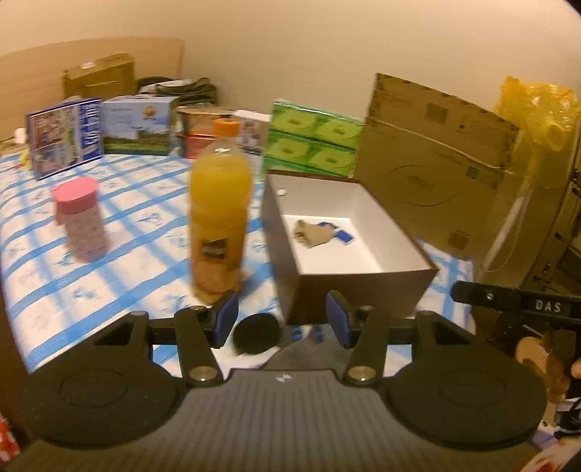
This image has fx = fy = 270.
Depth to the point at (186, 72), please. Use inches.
It's about 63.8 in away.
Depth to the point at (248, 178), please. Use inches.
It's about 13.2 in away.
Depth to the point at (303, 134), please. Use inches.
It's about 29.0 in away.
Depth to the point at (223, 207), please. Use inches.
It's about 12.9 in away.
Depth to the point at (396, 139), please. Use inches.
It's about 24.7 in away.
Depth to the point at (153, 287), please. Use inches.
It's about 15.9 in away.
